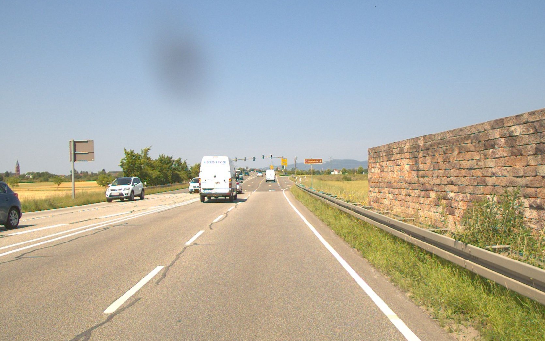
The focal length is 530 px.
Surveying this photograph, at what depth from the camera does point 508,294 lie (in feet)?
17.5

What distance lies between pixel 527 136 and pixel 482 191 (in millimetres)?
1778

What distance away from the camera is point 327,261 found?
963cm

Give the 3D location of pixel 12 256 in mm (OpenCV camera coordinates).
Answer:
(-5082, 1600, 10363)

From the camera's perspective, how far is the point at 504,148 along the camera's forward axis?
8757 mm

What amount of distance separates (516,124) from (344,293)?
12.9 feet

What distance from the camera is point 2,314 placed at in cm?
597

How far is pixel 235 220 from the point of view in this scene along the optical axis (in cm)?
1843

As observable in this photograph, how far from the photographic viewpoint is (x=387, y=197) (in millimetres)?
15801

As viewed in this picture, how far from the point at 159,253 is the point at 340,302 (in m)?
5.26

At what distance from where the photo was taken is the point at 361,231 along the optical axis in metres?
12.9

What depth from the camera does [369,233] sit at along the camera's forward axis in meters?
11.6

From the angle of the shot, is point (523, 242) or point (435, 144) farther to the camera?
point (435, 144)

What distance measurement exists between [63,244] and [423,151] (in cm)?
859

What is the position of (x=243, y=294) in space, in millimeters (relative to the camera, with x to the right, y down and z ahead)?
(-392, 1574, 7051)

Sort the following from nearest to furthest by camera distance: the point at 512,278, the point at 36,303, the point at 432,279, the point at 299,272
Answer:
1. the point at 512,278
2. the point at 36,303
3. the point at 432,279
4. the point at 299,272

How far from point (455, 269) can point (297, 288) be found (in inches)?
83.1

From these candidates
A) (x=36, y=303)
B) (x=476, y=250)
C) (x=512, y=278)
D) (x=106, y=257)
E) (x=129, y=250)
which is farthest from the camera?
(x=129, y=250)

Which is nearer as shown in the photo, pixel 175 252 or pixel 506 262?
pixel 506 262

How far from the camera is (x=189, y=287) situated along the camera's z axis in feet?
24.2

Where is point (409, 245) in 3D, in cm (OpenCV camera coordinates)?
(216, 113, 830)

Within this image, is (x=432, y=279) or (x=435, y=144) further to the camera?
(x=435, y=144)

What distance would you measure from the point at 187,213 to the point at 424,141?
39.2 ft
